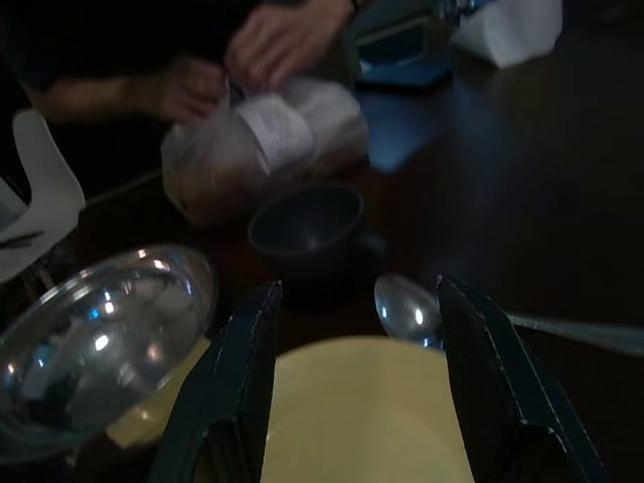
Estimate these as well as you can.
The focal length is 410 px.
Calculate the distance from the point at <259, 252> to the point at <437, 190>. Give it in cm. No need to be exact.
Roughly 19 centimetres

Please report the distance between the lens and the point at <458, 106>. Give it in cm. No need to be exact.
Roughly 53 centimetres

depth of the point at <255, 320>
Give it in cm. No need to be exact.
Roughly 9 centimetres

Pick the farther one: the point at <625, 403> or the point at <437, 190>.
The point at <437, 190>

Compare the depth of the point at <259, 252> and the point at <188, 427>. Which is farther?
The point at <259, 252>

dist the point at <625, 403> to the point at <181, 446>? Give it in cm. No need to be exact.
Roughly 24 centimetres

